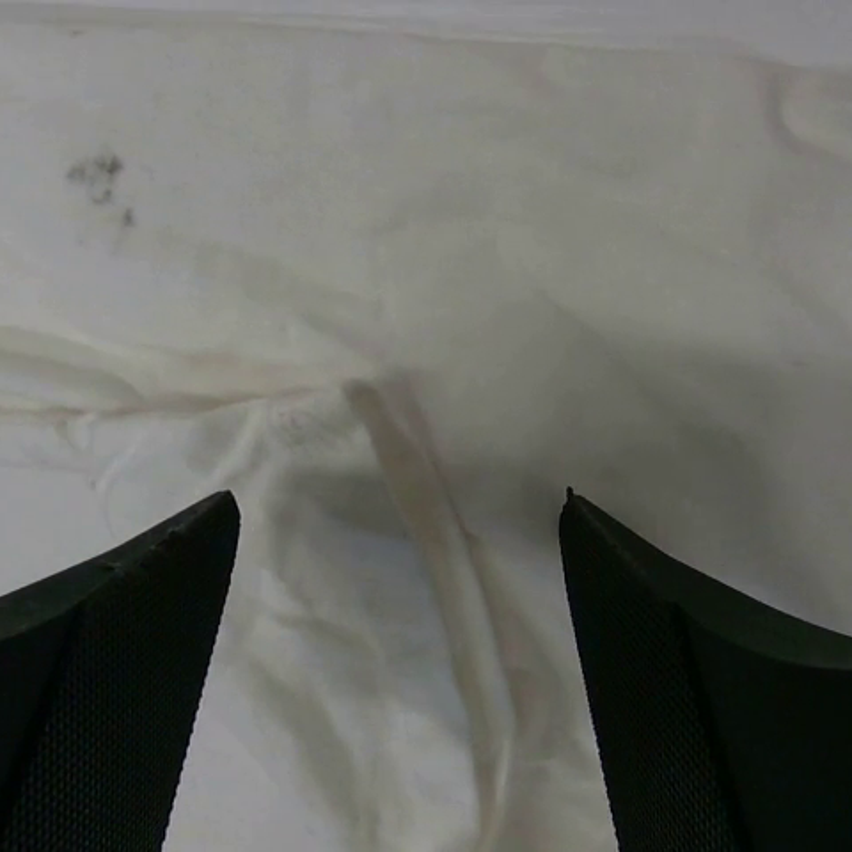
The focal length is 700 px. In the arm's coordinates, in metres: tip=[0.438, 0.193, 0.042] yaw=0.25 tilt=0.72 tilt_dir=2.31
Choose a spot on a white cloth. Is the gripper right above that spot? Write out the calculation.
White cloth: at (386, 284)
Spot straight below the gripper: (434, 480)
Error right in the image ~ -0.011 m
Error up in the image ~ 0.046 m
Image right, in the arm's axes = (cos(yaw), sin(yaw)) = (cos(0.25), sin(0.25)) = (0.969, 0.247)
Image up, in the arm's axes = (-sin(yaw), cos(yaw)) = (-0.247, 0.969)
Move = error right * image right + error up * image up = -0.011 * (0.969, 0.247) + 0.046 * (-0.247, 0.969) = (-0.022, 0.042) m
New position = tip + move = (0.438, 0.193) + (-0.022, 0.042) = (0.416, 0.235) m
Length of the move = sqrt((-0.022)**2 + 0.042**2) = 0.047 m
Lined up (within 0.02 m)? 0.047 >= 0.02, so no
